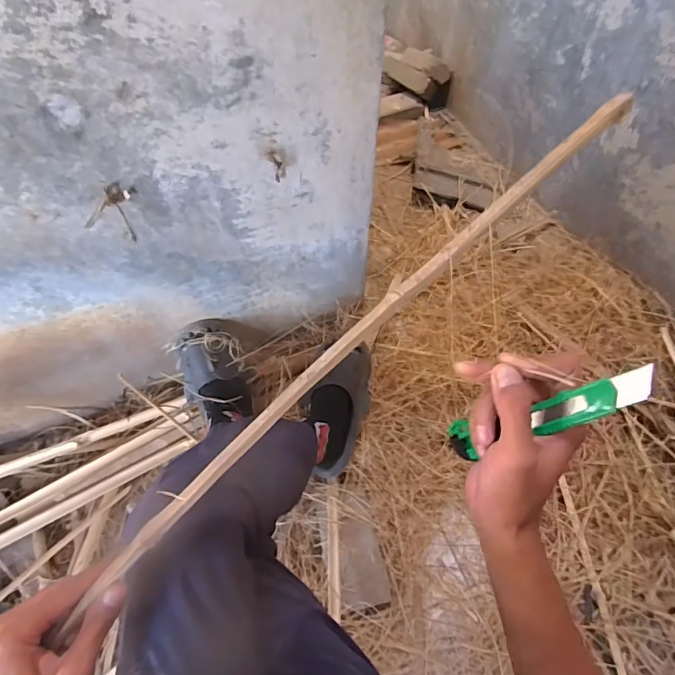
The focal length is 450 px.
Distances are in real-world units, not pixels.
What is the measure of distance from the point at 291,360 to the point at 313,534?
37.8 centimetres

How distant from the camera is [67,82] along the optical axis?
1.697ft

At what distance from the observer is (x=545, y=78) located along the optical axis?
114.8 cm

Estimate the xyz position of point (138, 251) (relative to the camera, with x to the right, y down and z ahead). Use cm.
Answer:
(-32.8, -14.1, 73.8)

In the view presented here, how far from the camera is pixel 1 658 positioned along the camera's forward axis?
0.31 meters

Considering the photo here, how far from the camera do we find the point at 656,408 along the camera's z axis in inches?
37.96

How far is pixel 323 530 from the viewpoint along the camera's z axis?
2.777 ft

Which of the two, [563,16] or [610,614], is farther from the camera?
[563,16]

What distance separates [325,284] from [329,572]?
0.57m

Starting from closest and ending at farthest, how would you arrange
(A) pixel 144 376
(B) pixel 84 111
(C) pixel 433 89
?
(B) pixel 84 111 < (A) pixel 144 376 < (C) pixel 433 89

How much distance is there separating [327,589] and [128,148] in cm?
77.4

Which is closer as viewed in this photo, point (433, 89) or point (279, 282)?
point (279, 282)

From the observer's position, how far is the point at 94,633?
33.1 cm

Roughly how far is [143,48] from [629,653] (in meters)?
1.18

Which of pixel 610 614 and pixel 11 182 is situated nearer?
pixel 11 182

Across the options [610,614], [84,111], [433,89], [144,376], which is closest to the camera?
[84,111]

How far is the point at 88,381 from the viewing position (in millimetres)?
961

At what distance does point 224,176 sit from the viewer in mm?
693

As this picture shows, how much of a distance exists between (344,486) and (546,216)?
1.03 meters

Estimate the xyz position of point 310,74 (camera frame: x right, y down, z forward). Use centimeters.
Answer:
(-3.7, -36.5, 61.9)

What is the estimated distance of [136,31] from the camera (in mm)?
501

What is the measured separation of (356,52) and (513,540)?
62.6 centimetres

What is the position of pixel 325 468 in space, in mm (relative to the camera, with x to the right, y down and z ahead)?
(-22, 252, 862)
